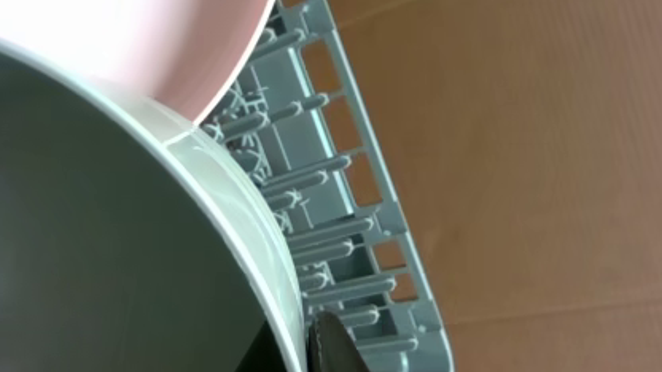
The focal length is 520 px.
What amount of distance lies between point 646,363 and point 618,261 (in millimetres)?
110

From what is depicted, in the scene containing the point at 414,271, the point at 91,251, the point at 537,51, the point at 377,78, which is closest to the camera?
the point at 91,251

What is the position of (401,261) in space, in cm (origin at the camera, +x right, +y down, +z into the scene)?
(6.3, 6.8, 47.8)

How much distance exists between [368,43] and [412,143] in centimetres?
12.5

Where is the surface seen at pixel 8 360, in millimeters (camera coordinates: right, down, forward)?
(-77, 41, 120)

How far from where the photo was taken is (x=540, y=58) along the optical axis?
1.722ft

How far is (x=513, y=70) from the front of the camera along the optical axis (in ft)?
1.762

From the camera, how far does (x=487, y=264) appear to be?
0.592 metres

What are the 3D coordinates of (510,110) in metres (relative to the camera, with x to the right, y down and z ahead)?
(0.187, -0.080, 0.547)

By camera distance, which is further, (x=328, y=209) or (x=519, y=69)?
(x=519, y=69)

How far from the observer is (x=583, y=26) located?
50.5 centimetres

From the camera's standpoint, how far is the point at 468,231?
1.944 ft

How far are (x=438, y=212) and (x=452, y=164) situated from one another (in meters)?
0.058

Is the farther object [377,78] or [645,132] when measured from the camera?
[377,78]

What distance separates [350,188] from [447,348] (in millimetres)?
166

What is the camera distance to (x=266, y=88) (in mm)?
457

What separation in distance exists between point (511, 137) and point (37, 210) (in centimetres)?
51.0

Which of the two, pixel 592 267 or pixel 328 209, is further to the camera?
pixel 592 267

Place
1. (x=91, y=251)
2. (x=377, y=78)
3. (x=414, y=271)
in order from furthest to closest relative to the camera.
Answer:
1. (x=377, y=78)
2. (x=414, y=271)
3. (x=91, y=251)

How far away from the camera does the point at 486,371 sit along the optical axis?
62.2 cm

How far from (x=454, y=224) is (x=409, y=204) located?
0.179ft

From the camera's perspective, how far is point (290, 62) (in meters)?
0.444

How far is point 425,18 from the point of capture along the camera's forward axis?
0.556 m
